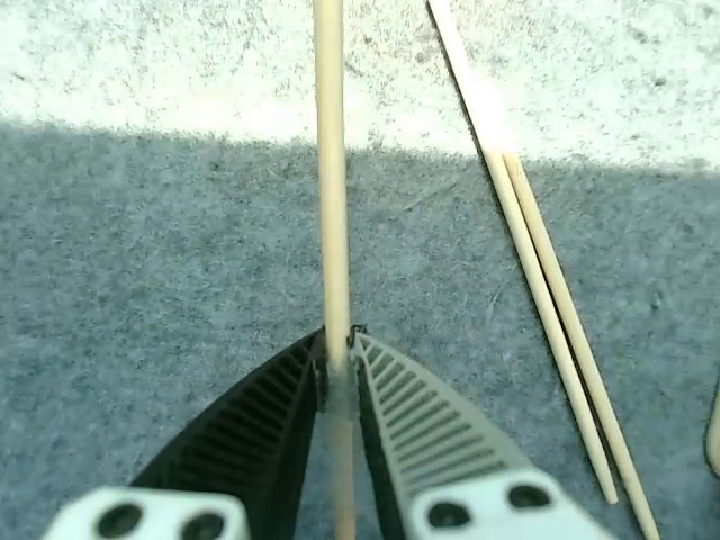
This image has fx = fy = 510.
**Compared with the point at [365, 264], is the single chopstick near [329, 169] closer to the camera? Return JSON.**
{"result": true}

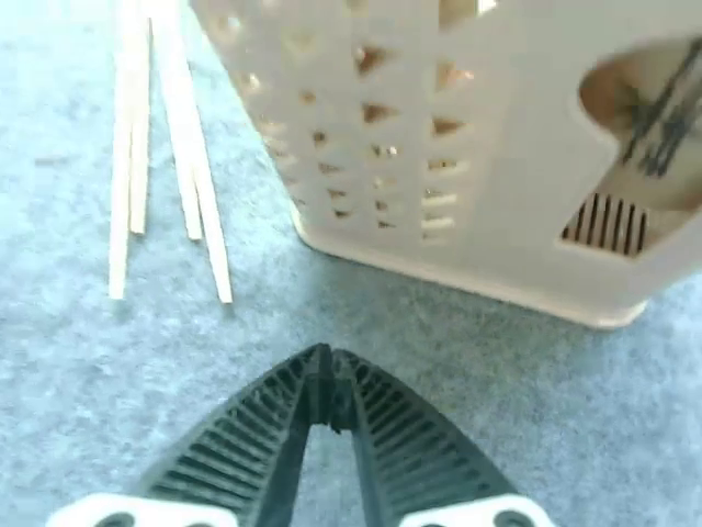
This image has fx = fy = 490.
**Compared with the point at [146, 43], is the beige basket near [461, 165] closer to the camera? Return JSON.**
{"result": true}

